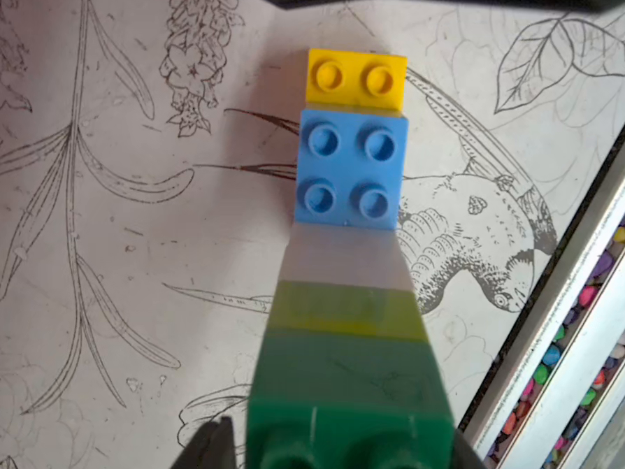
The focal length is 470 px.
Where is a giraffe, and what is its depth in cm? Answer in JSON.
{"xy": [351, 170], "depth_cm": 13.9}
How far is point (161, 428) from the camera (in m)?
0.226
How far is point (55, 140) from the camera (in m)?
0.192
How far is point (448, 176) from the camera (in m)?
0.203
